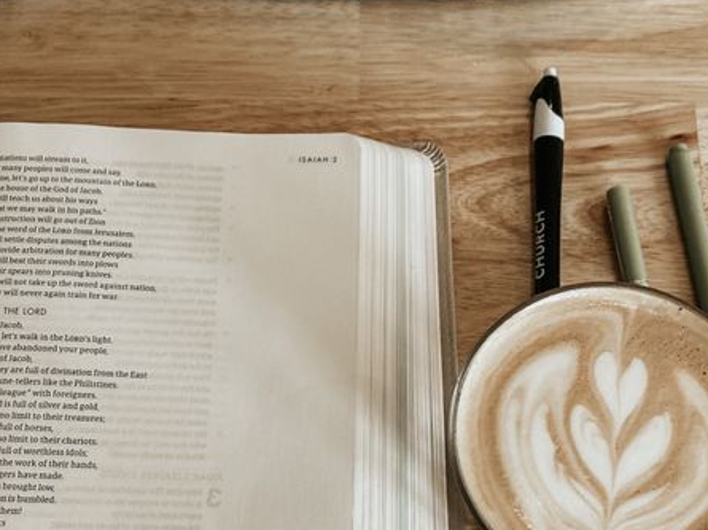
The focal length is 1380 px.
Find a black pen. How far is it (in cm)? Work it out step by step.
Position in the image: (546, 182)
Edge pixels: (544, 290), (548, 69)
Size in the image = sqrt((548 - 544)**2 + (290 - 69)**2) = 221 px
Real size ~ 8.1 cm
Depth = focal length * real size / size in the image = 1380 * 8.1 / 221 = 50.6 cm
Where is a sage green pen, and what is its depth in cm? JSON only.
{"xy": [696, 233], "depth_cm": 50.3}
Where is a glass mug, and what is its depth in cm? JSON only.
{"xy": [613, 443], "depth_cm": 43.9}
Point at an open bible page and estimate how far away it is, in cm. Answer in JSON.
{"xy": [134, 455], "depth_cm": 46.6}
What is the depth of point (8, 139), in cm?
49.9
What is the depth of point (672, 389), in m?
0.444
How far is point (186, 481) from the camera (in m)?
0.464
